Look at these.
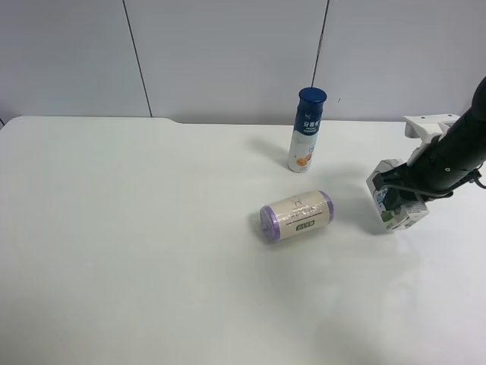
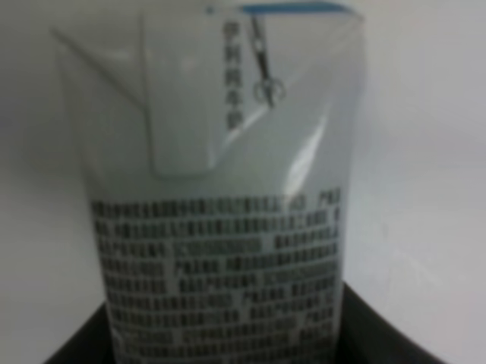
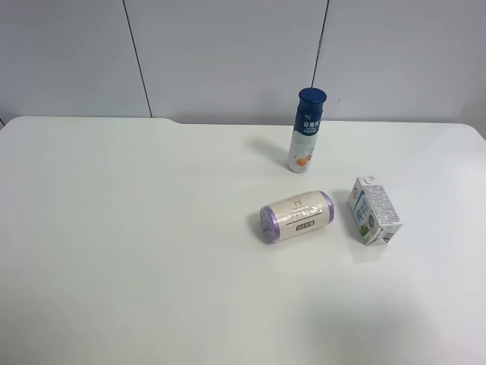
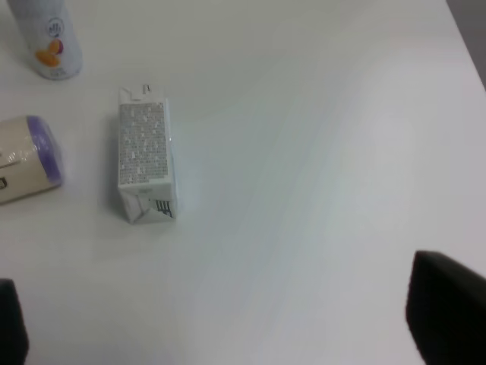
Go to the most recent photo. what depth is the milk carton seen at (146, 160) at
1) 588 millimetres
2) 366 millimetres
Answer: 2
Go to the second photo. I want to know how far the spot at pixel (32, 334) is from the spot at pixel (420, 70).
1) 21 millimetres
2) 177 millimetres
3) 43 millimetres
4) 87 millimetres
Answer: 2
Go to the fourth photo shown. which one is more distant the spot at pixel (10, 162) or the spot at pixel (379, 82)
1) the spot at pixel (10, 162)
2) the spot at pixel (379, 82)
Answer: 2
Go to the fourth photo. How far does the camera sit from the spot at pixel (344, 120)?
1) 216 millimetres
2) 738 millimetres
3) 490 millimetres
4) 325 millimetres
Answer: 3
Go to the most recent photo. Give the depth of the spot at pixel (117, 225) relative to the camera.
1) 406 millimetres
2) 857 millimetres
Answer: 1
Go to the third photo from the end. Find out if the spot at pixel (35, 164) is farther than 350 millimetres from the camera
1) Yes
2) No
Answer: 2
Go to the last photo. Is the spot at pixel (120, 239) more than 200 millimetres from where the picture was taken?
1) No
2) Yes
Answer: 2
